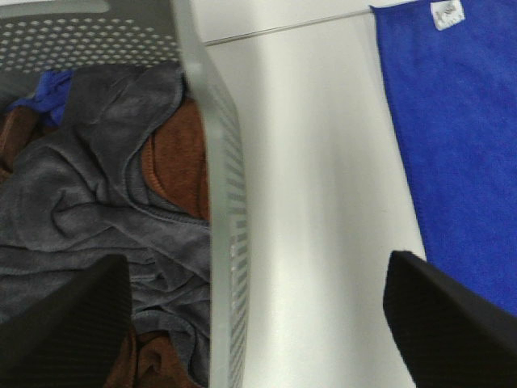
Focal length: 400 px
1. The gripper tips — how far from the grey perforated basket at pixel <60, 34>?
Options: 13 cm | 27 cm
27 cm
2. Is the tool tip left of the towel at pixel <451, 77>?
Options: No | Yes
Yes
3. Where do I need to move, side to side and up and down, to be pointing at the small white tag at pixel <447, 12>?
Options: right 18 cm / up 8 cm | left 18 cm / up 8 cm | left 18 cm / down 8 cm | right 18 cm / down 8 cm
right 18 cm / up 8 cm
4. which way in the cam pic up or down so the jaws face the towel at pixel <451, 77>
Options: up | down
up
